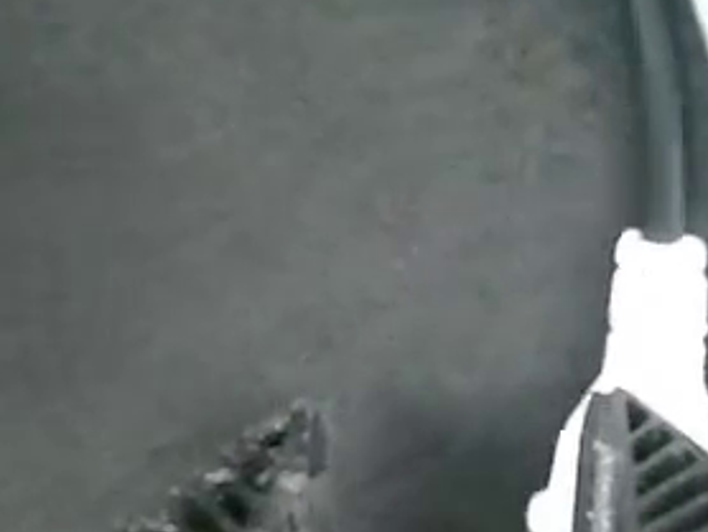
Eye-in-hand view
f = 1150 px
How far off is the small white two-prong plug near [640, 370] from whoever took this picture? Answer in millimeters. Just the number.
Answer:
134
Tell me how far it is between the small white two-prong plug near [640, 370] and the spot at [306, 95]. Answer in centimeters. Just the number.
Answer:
5.0
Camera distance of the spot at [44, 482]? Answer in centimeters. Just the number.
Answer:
15.2
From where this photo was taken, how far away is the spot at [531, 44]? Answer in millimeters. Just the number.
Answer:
119
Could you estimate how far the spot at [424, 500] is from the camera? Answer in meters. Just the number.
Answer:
0.148
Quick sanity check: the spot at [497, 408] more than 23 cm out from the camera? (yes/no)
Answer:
No
